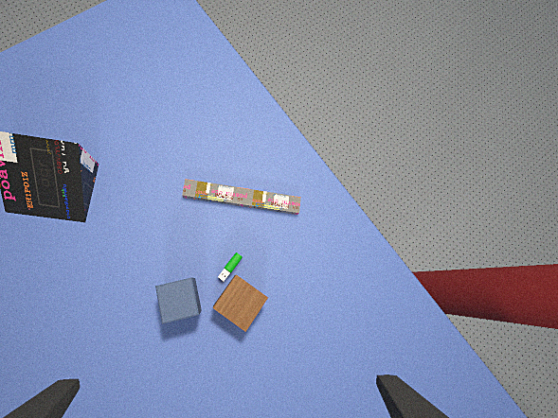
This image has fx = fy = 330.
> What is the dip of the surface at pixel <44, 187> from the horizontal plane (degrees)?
approximately 40°
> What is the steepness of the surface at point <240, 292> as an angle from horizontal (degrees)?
approximately 0°
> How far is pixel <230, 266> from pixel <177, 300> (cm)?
approximately 7.4 cm
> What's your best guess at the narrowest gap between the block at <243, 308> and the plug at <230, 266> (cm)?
approximately 0.5 cm
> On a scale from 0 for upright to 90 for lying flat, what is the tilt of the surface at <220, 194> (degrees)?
approximately 90°
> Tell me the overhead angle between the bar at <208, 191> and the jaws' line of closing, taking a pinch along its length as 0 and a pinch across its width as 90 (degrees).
approximately 8°
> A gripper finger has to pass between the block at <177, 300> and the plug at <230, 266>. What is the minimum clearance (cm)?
approximately 2.5 cm
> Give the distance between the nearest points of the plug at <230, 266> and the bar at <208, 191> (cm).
approximately 5.6 cm
